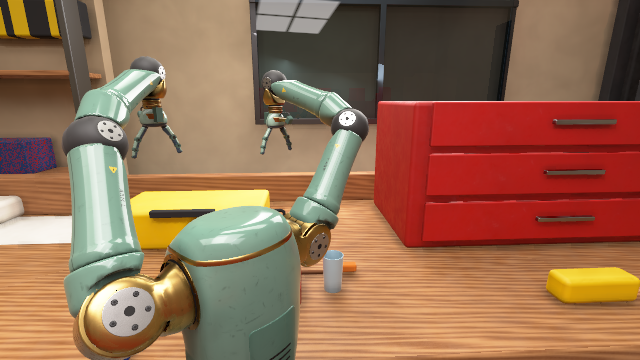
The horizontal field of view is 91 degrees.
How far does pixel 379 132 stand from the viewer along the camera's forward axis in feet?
6.025

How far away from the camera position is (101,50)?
215.4cm

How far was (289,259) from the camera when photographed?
49.9cm

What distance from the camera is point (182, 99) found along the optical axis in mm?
2716

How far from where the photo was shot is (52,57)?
7.044ft

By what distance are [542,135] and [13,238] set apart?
2.436 meters

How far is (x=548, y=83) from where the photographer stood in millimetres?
2865

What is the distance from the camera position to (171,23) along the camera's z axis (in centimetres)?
256.9

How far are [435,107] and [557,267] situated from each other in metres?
0.800

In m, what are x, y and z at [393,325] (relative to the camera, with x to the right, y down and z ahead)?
(0.217, 0.430, 0.934)

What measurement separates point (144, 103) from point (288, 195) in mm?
1418

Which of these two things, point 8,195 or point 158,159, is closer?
point 8,195

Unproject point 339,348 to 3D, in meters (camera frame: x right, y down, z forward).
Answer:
(0.052, 0.452, 0.848)

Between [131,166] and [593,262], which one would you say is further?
[131,166]

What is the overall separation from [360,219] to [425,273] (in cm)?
59.5

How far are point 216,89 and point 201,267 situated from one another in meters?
2.562

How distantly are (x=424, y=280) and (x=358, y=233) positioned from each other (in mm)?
467

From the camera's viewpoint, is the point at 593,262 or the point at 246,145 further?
the point at 246,145

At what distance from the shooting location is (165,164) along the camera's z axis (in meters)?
2.843

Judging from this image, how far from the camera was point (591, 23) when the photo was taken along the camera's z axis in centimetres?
275.9

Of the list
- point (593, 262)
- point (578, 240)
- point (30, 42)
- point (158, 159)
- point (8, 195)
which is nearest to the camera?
point (593, 262)

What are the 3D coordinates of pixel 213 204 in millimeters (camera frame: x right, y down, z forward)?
(-490, 113, 1456)

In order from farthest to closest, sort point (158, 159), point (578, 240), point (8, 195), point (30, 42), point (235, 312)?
point (158, 159) → point (30, 42) → point (8, 195) → point (578, 240) → point (235, 312)
